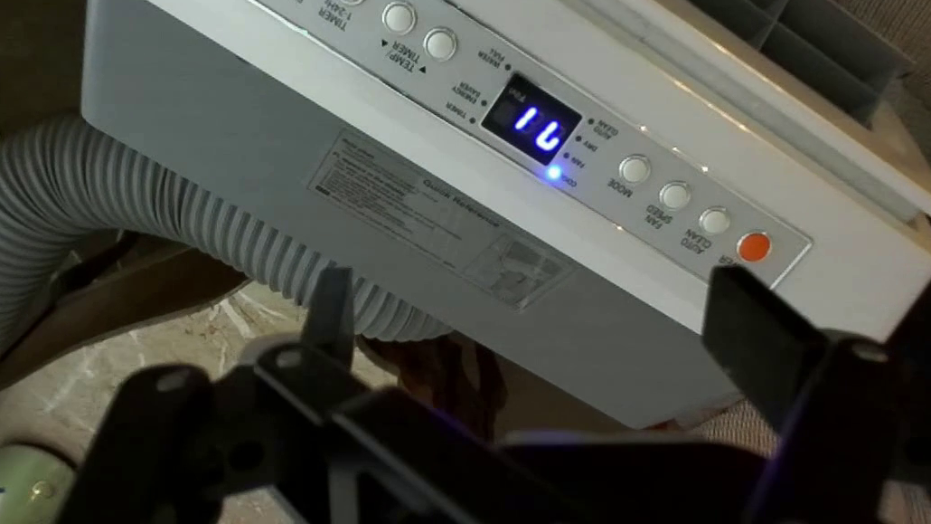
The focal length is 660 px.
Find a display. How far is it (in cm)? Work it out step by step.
Pixel: (531, 119)
Edges: (498, 98), (564, 141)
Size in pixels = sqrt((564 - 498)^2 + (141 - 98)^2) = 79 px
Physical size ≈ 3.9 cm
Depth = focal length * physical size / size in pixels = 660 * 3.9 / 79 = 32.6 cm
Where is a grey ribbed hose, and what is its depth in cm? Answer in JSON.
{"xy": [64, 185], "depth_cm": 64.4}
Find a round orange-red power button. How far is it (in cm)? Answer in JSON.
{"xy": [755, 244], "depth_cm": 33.8}
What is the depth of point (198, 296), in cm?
79.3
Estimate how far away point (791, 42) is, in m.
0.366
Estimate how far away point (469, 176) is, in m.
0.330
